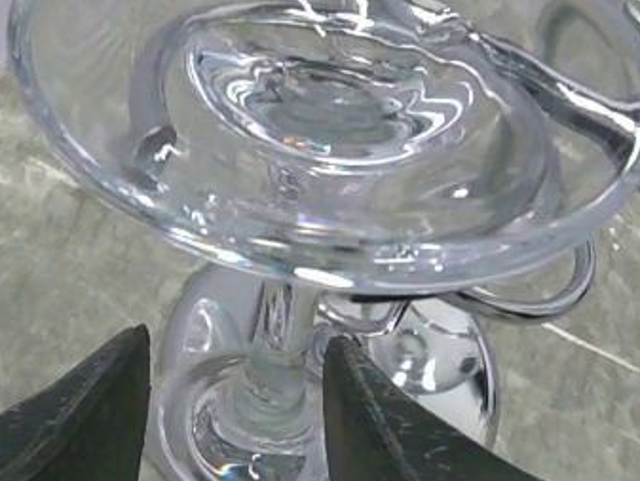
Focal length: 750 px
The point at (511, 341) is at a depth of 14 inches.
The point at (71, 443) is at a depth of 3 inches.
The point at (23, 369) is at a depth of 12 inches.
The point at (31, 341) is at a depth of 12 inches.
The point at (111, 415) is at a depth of 4 inches.
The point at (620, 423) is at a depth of 14 inches.
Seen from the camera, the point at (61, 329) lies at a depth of 13 inches.
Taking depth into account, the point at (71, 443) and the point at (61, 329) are 10 inches apart.
